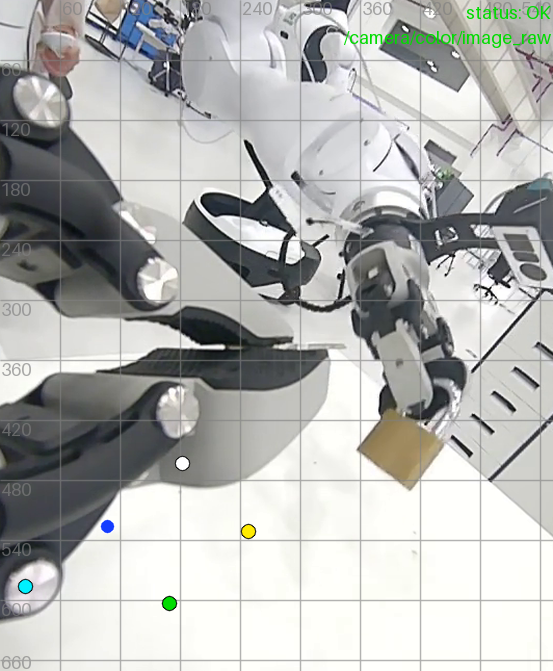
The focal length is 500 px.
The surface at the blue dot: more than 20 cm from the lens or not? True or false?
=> True
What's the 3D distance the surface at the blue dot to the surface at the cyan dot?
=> 20.7 cm
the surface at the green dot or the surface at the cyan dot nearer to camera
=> The surface at the cyan dot
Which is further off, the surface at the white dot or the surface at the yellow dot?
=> The surface at the yellow dot
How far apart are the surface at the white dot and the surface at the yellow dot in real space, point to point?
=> 23.2 cm
